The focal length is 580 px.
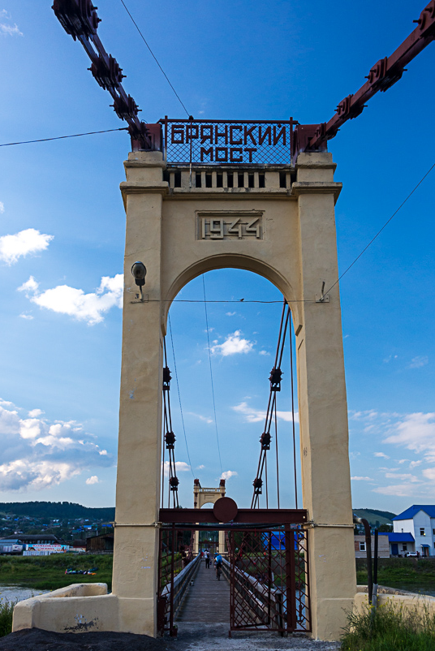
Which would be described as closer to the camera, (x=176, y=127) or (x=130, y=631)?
(x=130, y=631)

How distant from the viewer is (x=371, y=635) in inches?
251

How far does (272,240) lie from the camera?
32.1 ft

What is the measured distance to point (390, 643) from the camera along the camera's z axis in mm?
5660

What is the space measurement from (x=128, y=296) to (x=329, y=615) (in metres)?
5.45

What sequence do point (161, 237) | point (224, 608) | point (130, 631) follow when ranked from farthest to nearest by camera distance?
point (224, 608), point (161, 237), point (130, 631)

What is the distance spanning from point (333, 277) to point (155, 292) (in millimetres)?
2839

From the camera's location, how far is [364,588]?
8.06 m

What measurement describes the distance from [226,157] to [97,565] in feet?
127

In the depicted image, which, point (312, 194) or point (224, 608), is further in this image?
point (224, 608)

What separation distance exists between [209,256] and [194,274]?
49 centimetres

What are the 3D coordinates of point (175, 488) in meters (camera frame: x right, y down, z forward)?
(-1.55, 6.03, 21.48)

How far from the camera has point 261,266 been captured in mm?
9793

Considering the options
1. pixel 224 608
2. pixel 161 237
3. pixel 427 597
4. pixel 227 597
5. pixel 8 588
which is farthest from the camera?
pixel 8 588

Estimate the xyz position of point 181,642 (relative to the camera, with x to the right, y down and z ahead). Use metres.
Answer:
(-0.48, 4.21, 7.68)

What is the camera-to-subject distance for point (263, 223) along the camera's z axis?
9881 millimetres

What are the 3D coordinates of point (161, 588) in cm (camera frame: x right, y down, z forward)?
(-82, 383, 842)

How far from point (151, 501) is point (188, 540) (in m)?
57.3

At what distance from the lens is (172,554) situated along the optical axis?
26.1ft

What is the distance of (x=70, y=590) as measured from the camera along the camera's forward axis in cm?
801

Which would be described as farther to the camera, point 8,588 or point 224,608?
point 8,588

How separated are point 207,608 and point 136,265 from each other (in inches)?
295

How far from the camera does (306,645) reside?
7.52m
